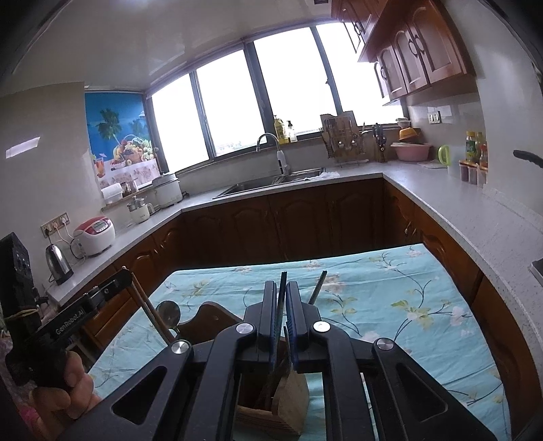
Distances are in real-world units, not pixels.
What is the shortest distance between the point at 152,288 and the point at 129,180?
1239 millimetres

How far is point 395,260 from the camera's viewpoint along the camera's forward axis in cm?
43.7

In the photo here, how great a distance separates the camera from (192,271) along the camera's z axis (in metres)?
0.63

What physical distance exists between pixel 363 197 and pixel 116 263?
58.12 inches

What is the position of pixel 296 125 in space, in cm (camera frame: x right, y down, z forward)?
(19.5, -98.5, 174.4)

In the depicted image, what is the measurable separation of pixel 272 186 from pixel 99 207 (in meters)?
1.41

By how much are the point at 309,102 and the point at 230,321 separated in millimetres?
1961

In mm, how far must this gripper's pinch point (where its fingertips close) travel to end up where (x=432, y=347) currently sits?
290

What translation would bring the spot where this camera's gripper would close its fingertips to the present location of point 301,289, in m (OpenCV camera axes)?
(0.055, 0.086, 0.309)

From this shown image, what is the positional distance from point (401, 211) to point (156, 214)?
179.4cm

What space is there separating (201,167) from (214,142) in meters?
0.29

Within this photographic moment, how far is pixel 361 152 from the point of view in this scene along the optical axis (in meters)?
1.38

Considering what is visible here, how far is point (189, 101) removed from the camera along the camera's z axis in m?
1.80

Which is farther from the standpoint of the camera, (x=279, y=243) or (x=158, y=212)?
(x=158, y=212)

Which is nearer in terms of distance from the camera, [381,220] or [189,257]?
[381,220]

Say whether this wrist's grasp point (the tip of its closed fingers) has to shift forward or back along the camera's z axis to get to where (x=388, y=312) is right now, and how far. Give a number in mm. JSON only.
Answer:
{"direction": "forward", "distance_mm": 185}

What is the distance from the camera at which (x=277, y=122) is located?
5.297 ft

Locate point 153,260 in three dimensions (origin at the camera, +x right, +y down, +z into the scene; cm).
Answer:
(-79.3, 18.3, 118.1)

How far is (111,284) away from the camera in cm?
15.4

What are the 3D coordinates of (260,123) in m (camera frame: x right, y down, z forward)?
(-0.145, -1.040, 1.810)

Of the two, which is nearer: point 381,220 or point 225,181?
point 381,220

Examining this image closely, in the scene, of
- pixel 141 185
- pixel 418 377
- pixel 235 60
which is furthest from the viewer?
pixel 141 185

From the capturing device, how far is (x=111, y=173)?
1461 millimetres

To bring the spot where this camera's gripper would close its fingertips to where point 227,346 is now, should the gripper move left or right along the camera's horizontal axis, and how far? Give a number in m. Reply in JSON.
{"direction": "left", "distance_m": 0.018}

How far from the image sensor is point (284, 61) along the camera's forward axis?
1484 mm

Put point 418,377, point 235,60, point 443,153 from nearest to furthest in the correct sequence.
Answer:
point 418,377 → point 443,153 → point 235,60

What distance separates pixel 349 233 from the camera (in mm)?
1278
